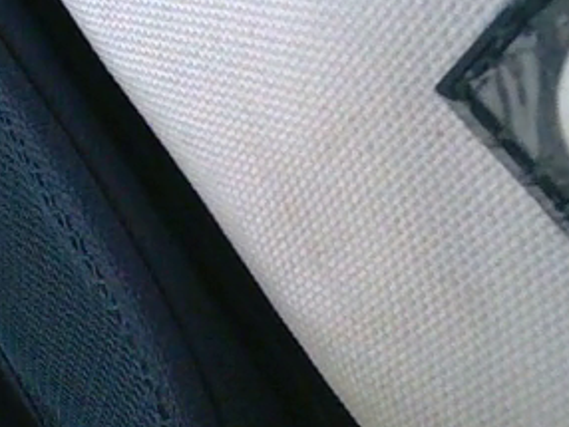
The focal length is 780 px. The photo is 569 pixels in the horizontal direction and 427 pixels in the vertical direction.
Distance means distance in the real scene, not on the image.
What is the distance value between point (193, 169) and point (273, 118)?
0.01 metres

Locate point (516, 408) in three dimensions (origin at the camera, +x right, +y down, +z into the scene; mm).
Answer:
(19, 16, 64)

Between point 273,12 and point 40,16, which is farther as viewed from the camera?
point 40,16

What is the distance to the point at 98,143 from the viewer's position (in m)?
0.09

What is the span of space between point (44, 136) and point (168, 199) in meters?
0.02

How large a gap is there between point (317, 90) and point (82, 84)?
3.7 centimetres

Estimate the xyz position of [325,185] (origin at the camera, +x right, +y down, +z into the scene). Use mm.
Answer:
(3, -2, 69)

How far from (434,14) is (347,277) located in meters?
0.03

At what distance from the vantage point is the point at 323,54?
0.07 meters

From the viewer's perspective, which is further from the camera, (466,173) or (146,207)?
(146,207)

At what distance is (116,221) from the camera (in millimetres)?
87

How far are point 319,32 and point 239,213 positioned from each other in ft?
0.07

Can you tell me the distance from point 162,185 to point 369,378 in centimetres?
3.2

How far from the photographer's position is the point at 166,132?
8.2 cm

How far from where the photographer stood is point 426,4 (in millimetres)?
57

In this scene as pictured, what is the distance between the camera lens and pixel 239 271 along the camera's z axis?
0.09 meters

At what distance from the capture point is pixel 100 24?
0.08 metres

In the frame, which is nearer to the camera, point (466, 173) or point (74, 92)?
point (466, 173)

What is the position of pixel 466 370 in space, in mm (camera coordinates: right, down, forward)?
(15, 13, 67)

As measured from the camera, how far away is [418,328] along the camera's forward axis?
0.07 metres

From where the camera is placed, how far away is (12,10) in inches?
3.71
